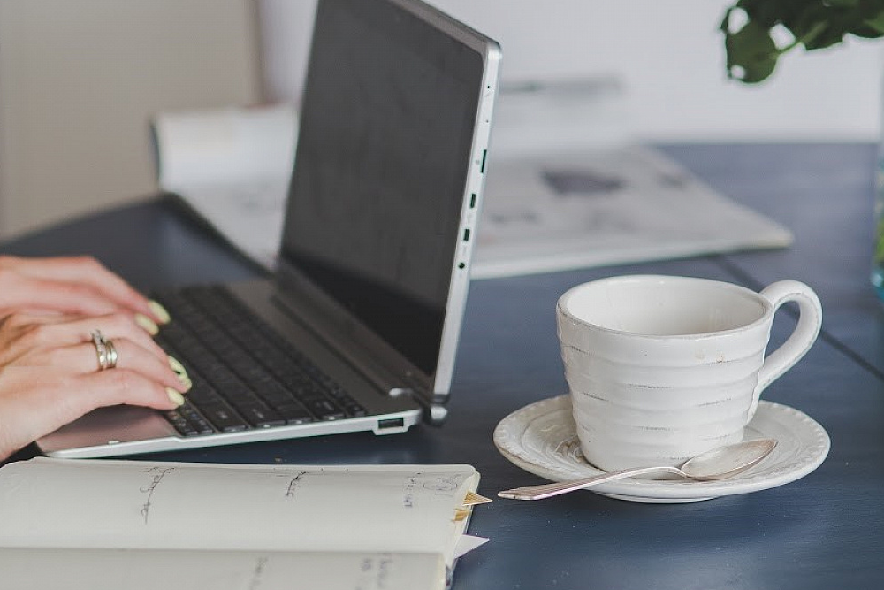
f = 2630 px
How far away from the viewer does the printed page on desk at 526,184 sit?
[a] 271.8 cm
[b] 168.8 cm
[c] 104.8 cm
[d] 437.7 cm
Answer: b
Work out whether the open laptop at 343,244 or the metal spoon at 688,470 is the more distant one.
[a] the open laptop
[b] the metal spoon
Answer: a
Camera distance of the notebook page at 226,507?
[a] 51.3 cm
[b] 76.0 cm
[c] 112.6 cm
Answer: c
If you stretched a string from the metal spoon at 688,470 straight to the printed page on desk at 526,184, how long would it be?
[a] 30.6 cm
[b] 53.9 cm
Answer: b
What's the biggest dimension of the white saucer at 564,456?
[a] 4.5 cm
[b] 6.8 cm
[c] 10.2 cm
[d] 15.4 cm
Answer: d
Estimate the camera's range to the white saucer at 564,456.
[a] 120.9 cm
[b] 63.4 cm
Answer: a
